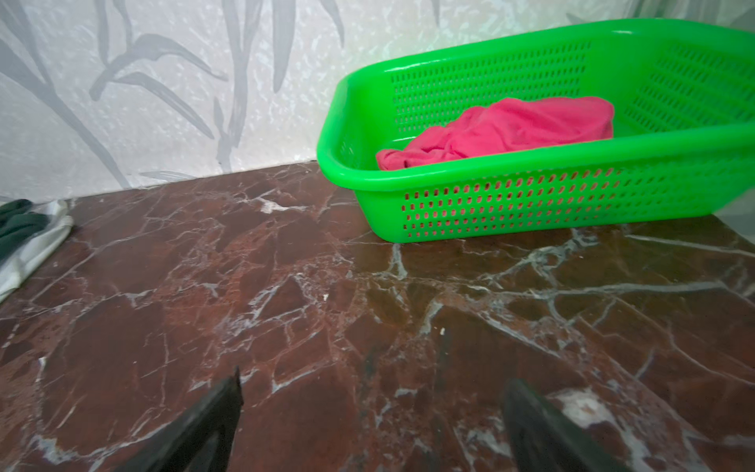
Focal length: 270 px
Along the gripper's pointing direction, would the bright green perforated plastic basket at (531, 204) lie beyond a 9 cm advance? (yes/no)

yes

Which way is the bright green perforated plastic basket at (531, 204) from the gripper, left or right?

That's right.

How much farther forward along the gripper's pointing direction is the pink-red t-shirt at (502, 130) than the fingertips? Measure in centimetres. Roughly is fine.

22 cm ahead.

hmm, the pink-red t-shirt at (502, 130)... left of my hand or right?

I'd say right.

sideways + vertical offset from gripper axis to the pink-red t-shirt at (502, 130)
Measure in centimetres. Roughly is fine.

Move 14 cm to the right and 6 cm up.

